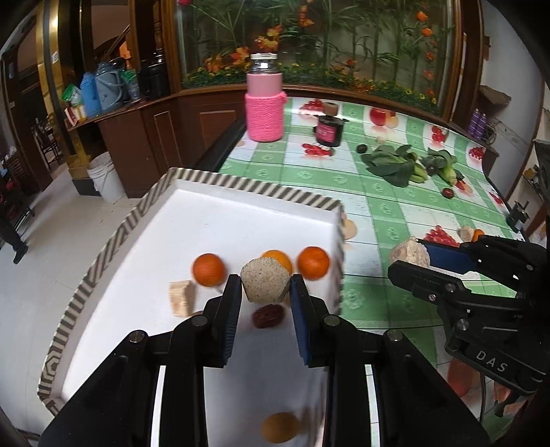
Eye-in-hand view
### need width of the tan grainy puck at (x=264, y=276)
1: 3 cm
2: 4 cm
1: 3 cm

### Tell me the distance between the camera and the pink knitted holder at (x=264, y=110).
1: 18 cm
2: 36 cm
3: 5 cm
4: 9 cm
2: 36 cm

### Quick check: how far is the white tray at (x=193, y=213) from the tan grainy puck at (x=264, y=276)?
1: 17 cm
2: 36 cm
3: 8 cm
1: 17 cm

